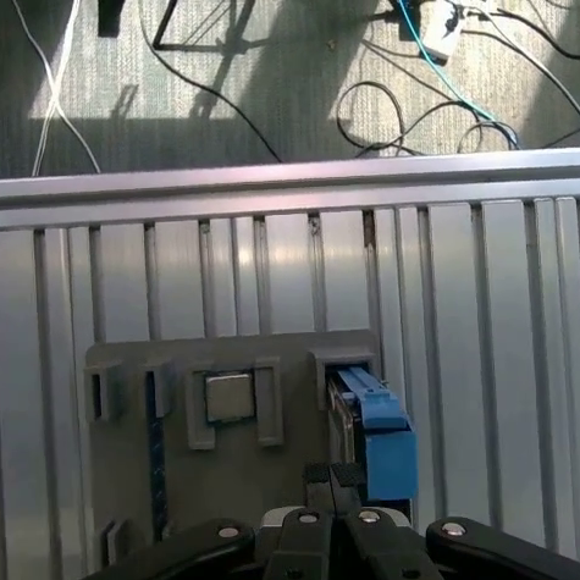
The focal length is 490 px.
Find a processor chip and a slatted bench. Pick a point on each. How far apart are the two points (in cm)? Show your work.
Processor chip: pixel (228, 397), depth: about 33.2 cm
Slatted bench: pixel (522, 366), depth: about 35.6 cm
Offset across the image: about 21.3 cm
Depth offset = 35.6 - 33.2 = 2.4 cm
Distance = sqrt(offset across the image^2 + depth offset^2) = sqrt(21.3^2 + 2.4^2) = 21.4 cm
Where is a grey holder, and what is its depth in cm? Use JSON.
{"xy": [228, 489], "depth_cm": 33.8}
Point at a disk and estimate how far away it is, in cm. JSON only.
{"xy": [381, 446], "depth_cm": 19.2}
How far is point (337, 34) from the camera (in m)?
1.206
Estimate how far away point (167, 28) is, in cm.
119.9
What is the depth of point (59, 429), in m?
0.347
